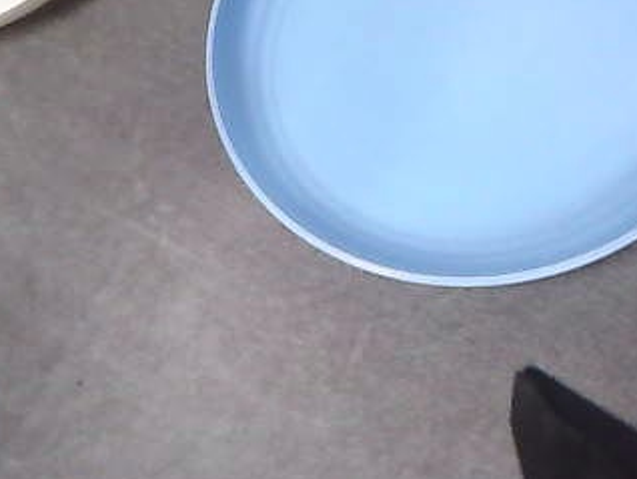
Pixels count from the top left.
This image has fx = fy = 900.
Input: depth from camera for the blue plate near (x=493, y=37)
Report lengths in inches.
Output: about 13.8 inches
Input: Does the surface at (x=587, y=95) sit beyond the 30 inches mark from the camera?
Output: no
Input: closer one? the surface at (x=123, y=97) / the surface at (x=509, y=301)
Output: the surface at (x=509, y=301)
